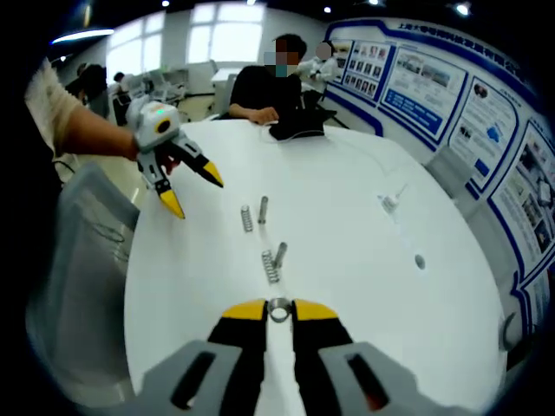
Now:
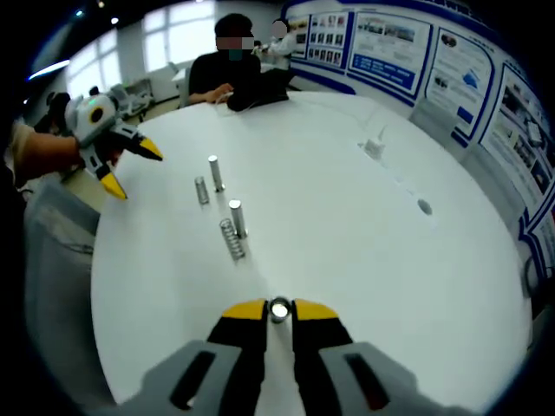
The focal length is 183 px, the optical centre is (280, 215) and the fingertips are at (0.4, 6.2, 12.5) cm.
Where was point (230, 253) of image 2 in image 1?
[266, 276]
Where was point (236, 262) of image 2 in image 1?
[270, 284]
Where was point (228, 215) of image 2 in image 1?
[269, 246]
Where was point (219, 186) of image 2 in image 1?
[262, 218]
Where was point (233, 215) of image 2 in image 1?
[274, 248]
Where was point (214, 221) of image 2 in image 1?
[256, 249]
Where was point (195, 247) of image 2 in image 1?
[238, 267]
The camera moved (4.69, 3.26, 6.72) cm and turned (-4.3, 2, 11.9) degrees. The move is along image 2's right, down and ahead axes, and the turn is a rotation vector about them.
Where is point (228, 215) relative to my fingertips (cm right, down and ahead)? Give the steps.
In image 1: (269, 246)
Lens distortion: small
Corrected for the turn = (269, 246) rotated by (4.3, -2, -11.9) degrees = (268, 234)
Disparity in x = 268 - 228 = 40 px
Pixels from centre = 268 - 280 = -12 px
Depth = (focal length * move right - pixels from centre * move ahead) / disparity = (183 * 4.69 - (-12) * 6.72) / 40 = (858.27 - (-80.64)) / 40 = 938.91 / 40 = 23.5 cm
Right of the camera ~ -6.9 cm
Down from the camera ~ 0.0 cm
Offset = (right, down, depth) - fingertips = (-6.9, 0.0, 23.5) - (0.4, 6.2, 12.5) = (-7.3, -6.2, 11.0) cm
Would closing now pinch that exact spot? no
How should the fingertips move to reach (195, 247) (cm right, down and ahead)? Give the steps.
In image 1: (238, 267)
Lens distortion: too large to triangulate
Estimated depth ~ 20.6 cm
Right of the camera ~ -10.5 cm
Down from the camera ~ 4.0 cm
Offset = (right, down, depth) - fingertips = (-10.5, 4.0, 20.6) - (0.4, 6.2, 12.5) = (-10.9, -2.2, 8.1) cm
Would closing now pinch that exact spot? no
